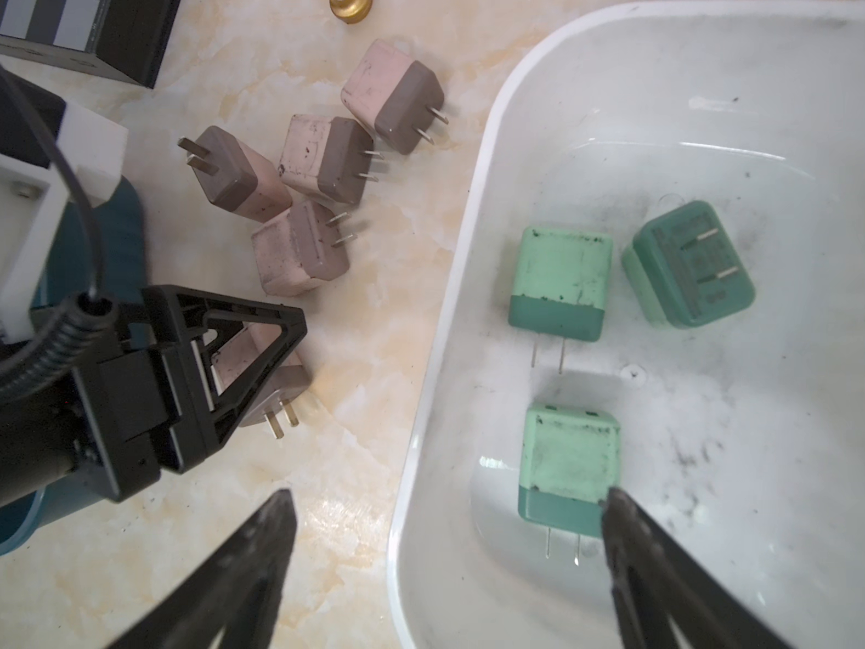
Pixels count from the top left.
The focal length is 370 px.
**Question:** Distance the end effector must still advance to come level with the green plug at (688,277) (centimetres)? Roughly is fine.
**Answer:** 7

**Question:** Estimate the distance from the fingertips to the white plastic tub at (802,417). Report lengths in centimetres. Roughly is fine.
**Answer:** 17

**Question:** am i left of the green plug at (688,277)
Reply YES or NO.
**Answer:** YES

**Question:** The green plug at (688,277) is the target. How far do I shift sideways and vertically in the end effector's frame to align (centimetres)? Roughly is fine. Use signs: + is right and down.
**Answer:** 9, -4

